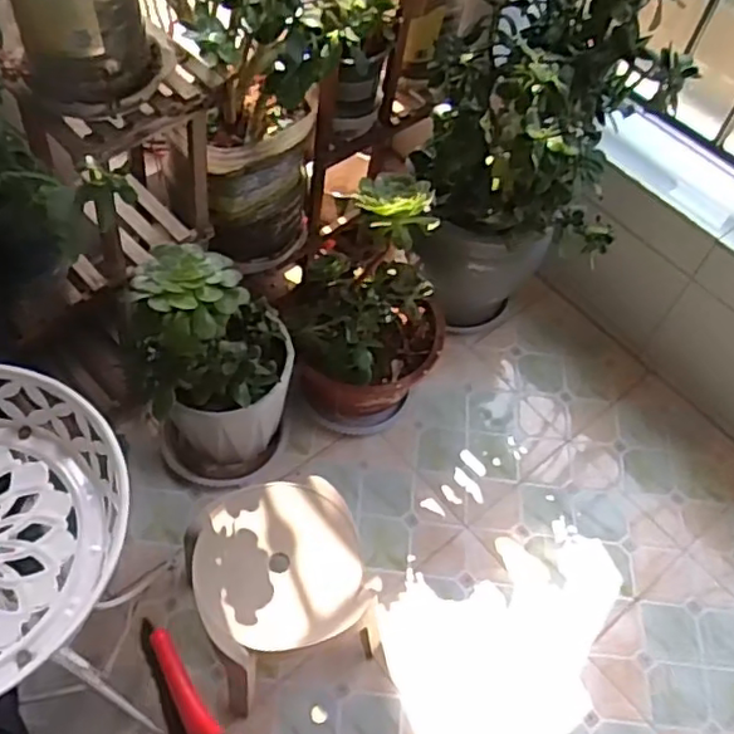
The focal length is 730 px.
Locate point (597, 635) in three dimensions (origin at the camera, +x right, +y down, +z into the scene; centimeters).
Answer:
(40.9, 47.6, 129.7)

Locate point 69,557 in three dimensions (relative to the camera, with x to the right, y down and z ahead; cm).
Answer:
(-25.9, 16.6, 62.3)

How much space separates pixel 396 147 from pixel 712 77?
0.69m

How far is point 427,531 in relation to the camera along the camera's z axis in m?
1.39

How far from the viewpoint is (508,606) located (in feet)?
4.36

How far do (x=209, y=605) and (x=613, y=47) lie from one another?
1037 millimetres

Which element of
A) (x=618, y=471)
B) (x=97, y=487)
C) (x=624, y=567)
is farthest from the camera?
(x=618, y=471)

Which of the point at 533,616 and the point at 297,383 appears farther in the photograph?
the point at 297,383

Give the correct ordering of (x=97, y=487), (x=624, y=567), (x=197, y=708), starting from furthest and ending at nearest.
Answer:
(x=624, y=567), (x=197, y=708), (x=97, y=487)

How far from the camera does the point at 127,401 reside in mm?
1450

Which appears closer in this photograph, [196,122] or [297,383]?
[196,122]

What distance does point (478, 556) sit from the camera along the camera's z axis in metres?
1.37

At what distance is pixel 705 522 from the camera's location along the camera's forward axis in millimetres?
1429

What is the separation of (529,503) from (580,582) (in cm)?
17.1

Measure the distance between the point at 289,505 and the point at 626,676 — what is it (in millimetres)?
674

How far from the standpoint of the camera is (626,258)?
152.7cm

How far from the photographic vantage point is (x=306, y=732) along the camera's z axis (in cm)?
117.6

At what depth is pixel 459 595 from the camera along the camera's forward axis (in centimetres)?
132.8

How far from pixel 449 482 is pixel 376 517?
6.55 inches

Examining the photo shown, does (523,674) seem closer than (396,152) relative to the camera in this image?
Yes

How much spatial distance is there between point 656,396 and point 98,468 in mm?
1260

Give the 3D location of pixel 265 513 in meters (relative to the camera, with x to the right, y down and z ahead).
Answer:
(-0.155, 0.224, 1.102)

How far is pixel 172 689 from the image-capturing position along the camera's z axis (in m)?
1.02
